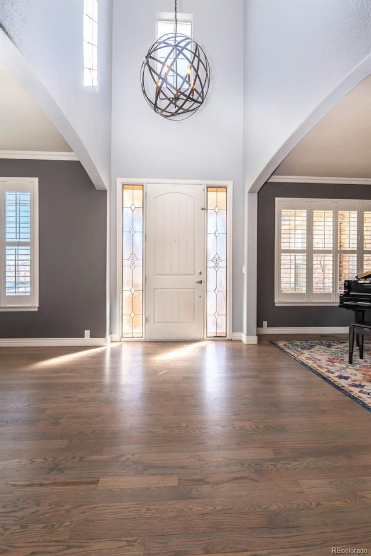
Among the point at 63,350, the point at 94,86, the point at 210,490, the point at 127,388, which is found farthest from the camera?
the point at 63,350

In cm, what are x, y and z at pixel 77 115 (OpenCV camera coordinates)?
(-104, -157, 303)

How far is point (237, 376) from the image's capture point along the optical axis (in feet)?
11.5

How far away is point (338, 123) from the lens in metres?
3.61

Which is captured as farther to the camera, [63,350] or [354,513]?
[63,350]

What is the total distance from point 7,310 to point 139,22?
500 cm

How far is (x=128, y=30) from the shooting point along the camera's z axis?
5.00 meters

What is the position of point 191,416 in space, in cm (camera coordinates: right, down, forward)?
(4, 113, 256)

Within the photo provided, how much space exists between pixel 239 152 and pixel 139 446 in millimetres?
4601

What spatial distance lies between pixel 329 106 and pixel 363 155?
2725mm

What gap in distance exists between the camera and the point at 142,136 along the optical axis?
16.6ft

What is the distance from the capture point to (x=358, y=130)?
12.5 feet

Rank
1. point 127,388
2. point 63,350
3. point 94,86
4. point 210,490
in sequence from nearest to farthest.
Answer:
1. point 210,490
2. point 127,388
3. point 94,86
4. point 63,350

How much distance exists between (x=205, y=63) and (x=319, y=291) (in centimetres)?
435

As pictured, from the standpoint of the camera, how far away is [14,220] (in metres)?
4.79

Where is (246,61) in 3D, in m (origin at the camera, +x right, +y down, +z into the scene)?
(0.96, -3.42, 4.96)

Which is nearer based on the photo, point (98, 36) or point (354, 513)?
point (354, 513)

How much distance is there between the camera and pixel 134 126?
5.05 m

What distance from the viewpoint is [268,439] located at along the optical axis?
221 cm

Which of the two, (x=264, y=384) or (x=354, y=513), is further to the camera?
(x=264, y=384)

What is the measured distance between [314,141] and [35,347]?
4930mm

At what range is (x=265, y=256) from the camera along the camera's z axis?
574 centimetres

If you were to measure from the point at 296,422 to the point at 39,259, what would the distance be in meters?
4.17
